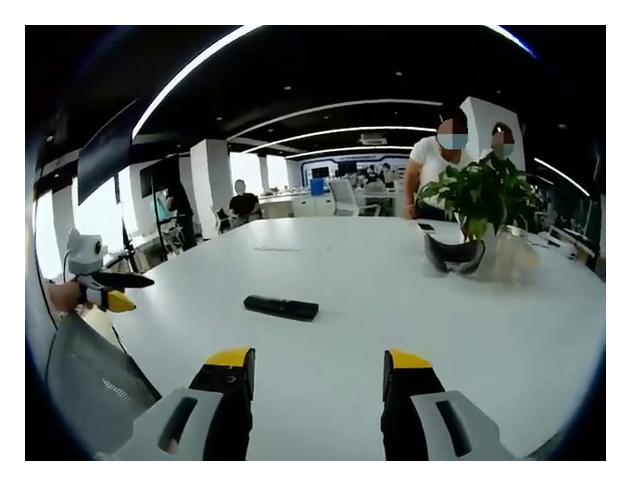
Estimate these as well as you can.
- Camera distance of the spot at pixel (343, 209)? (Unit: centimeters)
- 225.1 cm.
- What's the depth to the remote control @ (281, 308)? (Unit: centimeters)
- 33.7 cm.
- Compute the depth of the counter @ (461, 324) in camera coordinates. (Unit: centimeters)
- 24.1 cm.
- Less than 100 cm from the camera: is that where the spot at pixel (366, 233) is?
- Yes.
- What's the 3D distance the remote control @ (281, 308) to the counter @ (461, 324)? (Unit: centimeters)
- 32.4 cm.
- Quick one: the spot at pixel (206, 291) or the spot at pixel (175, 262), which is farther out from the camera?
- The spot at pixel (175, 262).
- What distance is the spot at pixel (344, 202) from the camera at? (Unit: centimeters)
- 222.3 cm.
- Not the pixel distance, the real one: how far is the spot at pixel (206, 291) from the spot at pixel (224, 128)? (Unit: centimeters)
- 406.9 cm.
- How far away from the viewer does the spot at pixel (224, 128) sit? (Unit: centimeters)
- 294.8 cm.
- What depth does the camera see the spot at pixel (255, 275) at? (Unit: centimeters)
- 50.5 cm.
